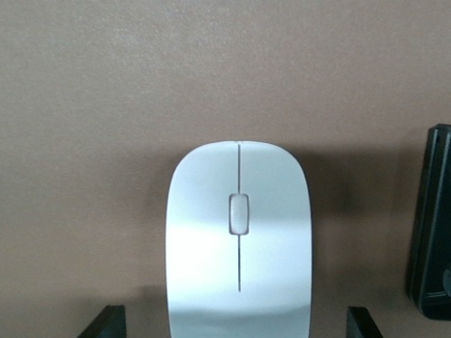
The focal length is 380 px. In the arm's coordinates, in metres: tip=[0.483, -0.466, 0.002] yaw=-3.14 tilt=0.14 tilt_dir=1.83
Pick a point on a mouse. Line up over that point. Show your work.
Mouse: at (238, 271)
Where the gripper would land: (236, 315)
Error right in the picture ~ 0.001 m
Error up in the picture ~ 0.025 m
Picture right, in the arm's axes = (cos(yaw), sin(yaw)) = (cos(-3.14), sin(-3.14)) = (-1.000, -0.002)
Picture up, in the arm's axes = (-sin(yaw), cos(yaw)) = (0.002, -1.000)
Move = error right * picture right + error up * picture up = 0.001 * (-1.000, -0.002) + 0.025 * (0.002, -1.000) = (-0.001, -0.025) m
Goal = tip + move = (0.483, -0.466) + (-0.001, -0.025) = (0.482, -0.491) m
Length of the move = sqrt((-0.001)**2 + (-0.025)**2) = 0.025 m
Lined up already (within 0.02 m)? 0.025 >= 0.02, so no
